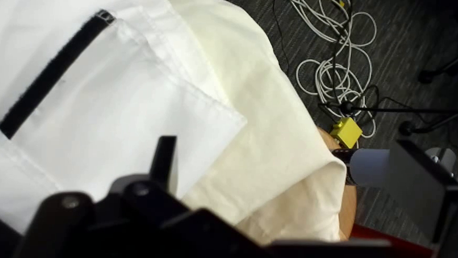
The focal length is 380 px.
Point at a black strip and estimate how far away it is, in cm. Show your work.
Position in the image: (101, 20)
Opposite edges: (2, 131), (107, 12)
Apparent size = sqrt((107 - 2)^2 + (131 - 12)^2) = 159 px
Physical size: about 9.2 cm
Distance from the camera = focal length * physical size / apparent size = 380 * 9.2 / 159 = 22.0 cm
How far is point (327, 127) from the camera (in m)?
1.62
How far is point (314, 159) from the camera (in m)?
0.30
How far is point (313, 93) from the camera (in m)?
1.59
